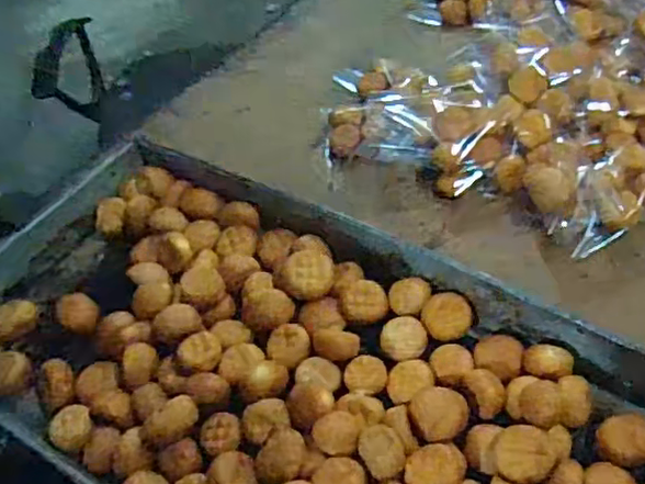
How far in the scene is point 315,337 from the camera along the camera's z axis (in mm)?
744

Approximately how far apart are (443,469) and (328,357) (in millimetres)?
181

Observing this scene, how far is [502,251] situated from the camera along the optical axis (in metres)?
0.884

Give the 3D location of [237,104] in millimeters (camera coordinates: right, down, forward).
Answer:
(-127, -215, 1145)

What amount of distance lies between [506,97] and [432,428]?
54.4cm

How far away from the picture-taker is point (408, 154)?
102.4cm

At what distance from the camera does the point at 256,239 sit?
86.0cm

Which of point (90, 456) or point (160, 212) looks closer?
point (90, 456)

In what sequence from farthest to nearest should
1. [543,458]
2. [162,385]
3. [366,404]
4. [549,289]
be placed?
[549,289]
[162,385]
[366,404]
[543,458]

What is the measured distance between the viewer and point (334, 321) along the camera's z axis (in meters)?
0.766

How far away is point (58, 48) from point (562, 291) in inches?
56.68

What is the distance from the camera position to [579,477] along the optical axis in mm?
591

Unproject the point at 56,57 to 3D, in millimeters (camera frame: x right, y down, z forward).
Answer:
(-619, -434, 1802)

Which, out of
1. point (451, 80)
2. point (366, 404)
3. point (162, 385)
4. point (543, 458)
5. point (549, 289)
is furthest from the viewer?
point (451, 80)

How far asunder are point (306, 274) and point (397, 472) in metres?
0.251

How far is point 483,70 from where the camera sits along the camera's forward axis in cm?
109.8

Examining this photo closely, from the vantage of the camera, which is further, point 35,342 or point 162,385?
point 35,342

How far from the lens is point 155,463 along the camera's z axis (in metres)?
0.690

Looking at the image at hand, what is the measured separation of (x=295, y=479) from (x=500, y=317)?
268 mm

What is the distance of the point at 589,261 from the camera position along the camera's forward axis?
0.845 meters

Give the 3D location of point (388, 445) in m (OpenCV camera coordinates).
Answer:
(0.062, 0.186, 0.617)

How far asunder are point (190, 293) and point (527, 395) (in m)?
0.401

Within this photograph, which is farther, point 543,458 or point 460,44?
point 460,44
